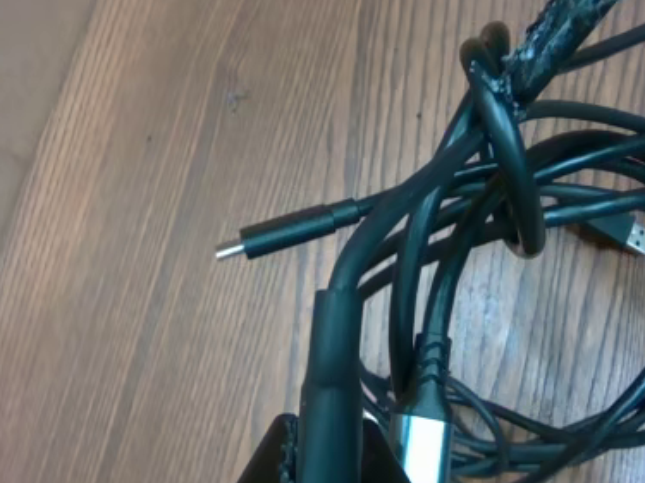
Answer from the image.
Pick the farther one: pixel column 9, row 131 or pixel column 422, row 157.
pixel column 9, row 131
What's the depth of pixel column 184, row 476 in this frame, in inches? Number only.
12.4
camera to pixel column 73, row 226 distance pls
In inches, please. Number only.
16.2
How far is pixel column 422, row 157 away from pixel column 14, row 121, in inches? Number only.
12.8
